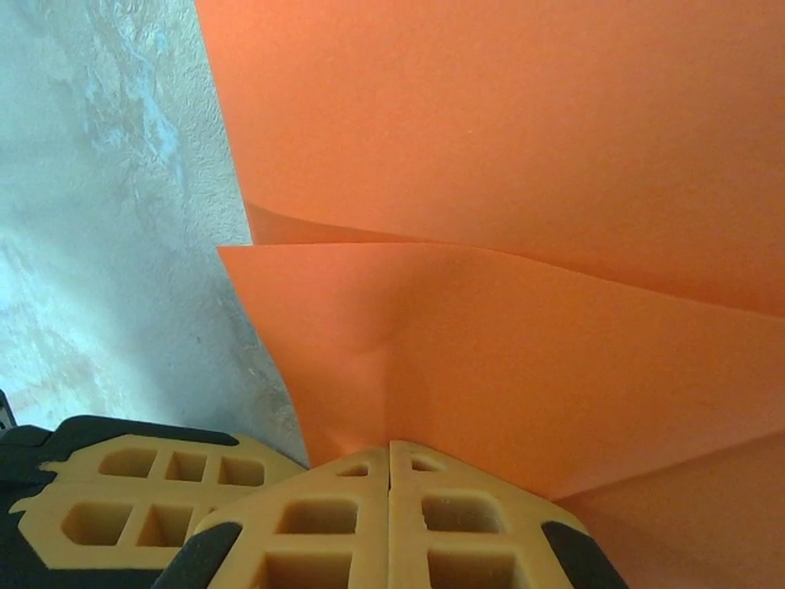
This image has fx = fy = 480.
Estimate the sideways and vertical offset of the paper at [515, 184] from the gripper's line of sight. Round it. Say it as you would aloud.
Right: one centimetre, up: six centimetres

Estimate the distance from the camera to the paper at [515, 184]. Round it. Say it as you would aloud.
Six centimetres

